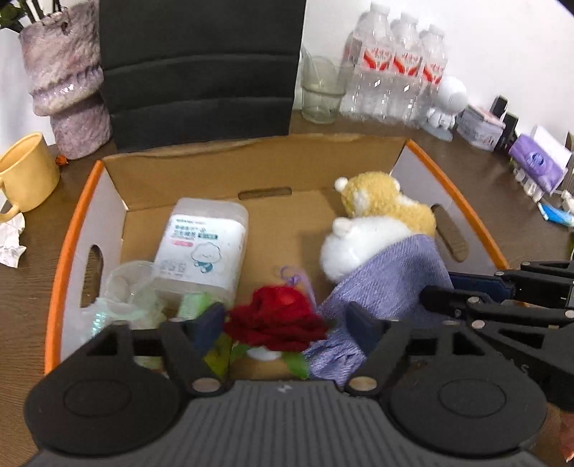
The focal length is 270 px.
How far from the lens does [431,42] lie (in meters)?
0.327

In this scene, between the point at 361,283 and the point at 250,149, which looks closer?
the point at 361,283

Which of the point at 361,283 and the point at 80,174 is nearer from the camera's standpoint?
the point at 361,283

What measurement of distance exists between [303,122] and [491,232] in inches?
13.32

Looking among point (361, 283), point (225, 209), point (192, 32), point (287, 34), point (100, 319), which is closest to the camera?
point (100, 319)

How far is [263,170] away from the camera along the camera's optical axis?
25.9 centimetres

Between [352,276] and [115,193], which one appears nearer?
[352,276]

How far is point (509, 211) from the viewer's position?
0.341 meters

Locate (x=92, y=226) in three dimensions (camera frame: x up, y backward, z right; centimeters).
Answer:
(1.1, -17.2, -15.4)

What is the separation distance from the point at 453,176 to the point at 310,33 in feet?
1.089

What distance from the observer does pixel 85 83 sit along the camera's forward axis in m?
0.233

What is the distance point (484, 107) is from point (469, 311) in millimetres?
665

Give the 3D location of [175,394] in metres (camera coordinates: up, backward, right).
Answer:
(-0.037, -0.053, -0.027)

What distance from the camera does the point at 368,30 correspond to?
0.314 m

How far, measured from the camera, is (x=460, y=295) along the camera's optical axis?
134 mm

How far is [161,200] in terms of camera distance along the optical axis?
253 millimetres

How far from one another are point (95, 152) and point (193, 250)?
1.000 ft

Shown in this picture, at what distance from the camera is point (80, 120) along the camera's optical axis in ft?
0.891

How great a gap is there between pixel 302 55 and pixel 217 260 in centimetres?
37.0

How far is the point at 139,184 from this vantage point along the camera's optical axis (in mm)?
231

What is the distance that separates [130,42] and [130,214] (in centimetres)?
21.0

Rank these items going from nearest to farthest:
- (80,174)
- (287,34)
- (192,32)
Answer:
1. (192,32)
2. (287,34)
3. (80,174)

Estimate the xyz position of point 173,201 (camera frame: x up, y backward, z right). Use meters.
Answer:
(0.041, -0.258, -0.116)
